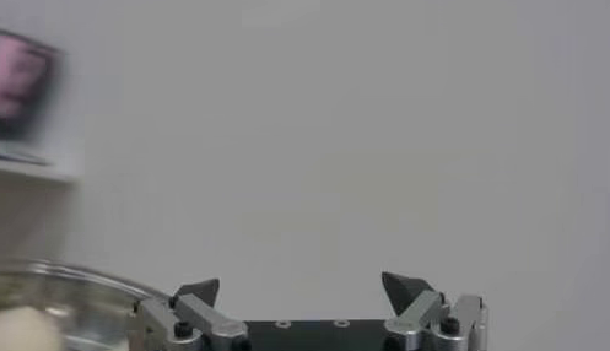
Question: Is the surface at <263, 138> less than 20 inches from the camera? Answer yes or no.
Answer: No.

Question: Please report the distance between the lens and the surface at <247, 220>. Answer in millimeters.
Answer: 682 millimeters.

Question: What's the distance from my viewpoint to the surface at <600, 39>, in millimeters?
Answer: 521 millimeters.

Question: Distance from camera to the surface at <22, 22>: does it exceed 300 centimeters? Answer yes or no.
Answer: No.

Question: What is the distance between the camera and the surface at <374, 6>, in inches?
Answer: 26.6 inches.

